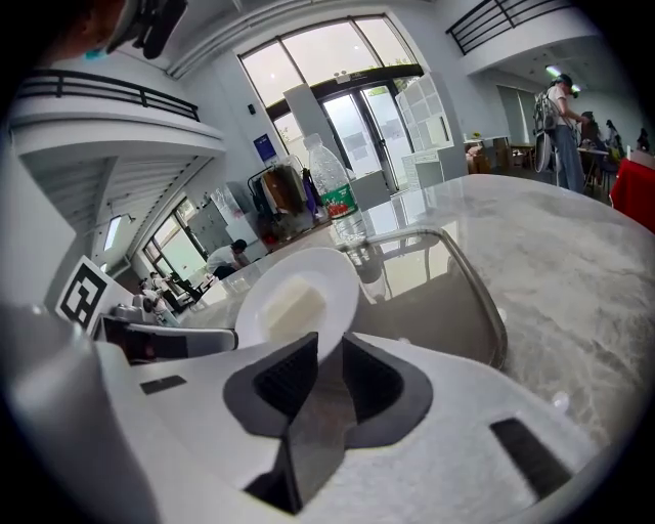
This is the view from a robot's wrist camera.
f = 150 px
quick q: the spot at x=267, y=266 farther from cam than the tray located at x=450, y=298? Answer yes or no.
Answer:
Yes
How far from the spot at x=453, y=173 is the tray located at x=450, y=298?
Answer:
Approx. 101.0 in
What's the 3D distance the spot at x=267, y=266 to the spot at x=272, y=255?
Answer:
Approx. 3.4 in
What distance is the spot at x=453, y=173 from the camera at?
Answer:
Approx. 66.8 in
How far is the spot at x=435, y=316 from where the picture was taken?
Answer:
Approx. 5.1 in
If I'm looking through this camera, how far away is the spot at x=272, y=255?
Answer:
Approx. 20.7 in
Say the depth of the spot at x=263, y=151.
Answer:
Approx. 93.7 in
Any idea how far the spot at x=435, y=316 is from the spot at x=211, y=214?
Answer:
Approx. 132.6 in
